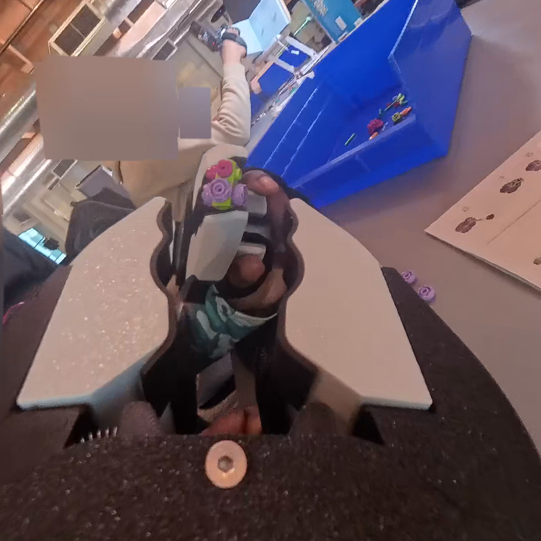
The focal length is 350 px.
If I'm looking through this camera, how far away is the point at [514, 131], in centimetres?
26.9 cm.
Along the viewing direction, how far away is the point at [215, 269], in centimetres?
Roughly 17.1 cm.
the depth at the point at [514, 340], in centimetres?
The camera is 18.1 cm from the point at [514, 340].
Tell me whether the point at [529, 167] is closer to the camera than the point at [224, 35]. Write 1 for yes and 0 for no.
1
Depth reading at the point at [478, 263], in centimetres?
About 22.0 cm.
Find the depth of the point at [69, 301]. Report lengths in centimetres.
7.8 cm or so.
